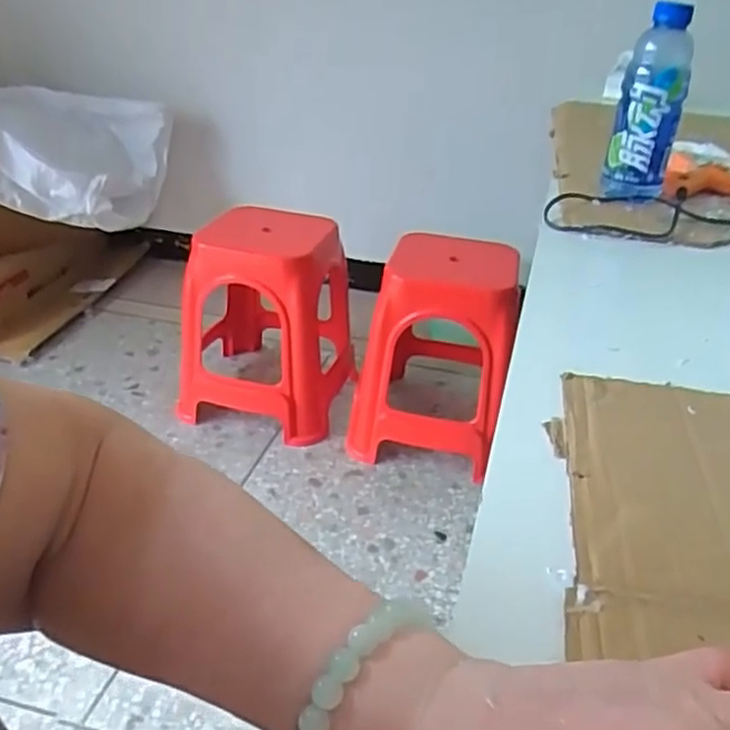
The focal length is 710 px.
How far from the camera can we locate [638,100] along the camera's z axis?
818mm

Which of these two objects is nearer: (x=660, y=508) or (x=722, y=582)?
(x=722, y=582)

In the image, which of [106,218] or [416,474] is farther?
[106,218]

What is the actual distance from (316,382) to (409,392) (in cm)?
39.1

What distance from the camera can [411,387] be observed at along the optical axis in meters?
2.093

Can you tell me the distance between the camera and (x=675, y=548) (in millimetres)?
353

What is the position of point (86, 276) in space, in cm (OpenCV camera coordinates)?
(-100.9, -32.1, 258.8)

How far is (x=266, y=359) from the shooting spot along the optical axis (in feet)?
6.958

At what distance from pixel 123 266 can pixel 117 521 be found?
2553 millimetres

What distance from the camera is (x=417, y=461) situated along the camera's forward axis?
1737 millimetres

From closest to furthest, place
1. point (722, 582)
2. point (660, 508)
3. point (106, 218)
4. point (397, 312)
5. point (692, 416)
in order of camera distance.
point (722, 582) → point (660, 508) → point (692, 416) → point (397, 312) → point (106, 218)

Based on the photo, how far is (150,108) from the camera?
7.846 feet

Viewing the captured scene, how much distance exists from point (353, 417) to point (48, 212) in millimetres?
1084

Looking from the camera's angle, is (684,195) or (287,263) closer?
(684,195)

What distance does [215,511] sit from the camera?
269mm

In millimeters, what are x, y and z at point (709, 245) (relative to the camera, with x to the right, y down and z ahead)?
(380, -132, 767)

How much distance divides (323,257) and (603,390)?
143.1 centimetres

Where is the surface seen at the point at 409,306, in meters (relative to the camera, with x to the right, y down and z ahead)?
(0.100, -0.129, 1.565)

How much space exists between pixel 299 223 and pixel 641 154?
42.31 inches

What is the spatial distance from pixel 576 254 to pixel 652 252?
0.087 m

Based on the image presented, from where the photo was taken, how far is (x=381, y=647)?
0.770 feet

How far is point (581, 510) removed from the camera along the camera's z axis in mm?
378

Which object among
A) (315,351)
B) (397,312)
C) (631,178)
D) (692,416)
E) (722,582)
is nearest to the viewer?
(722,582)
